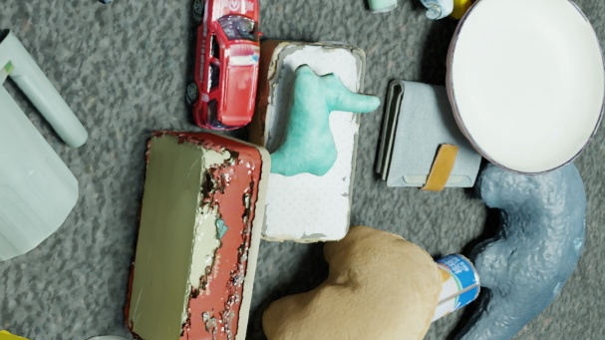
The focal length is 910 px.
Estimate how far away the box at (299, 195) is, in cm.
77.2
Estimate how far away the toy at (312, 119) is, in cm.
72.5
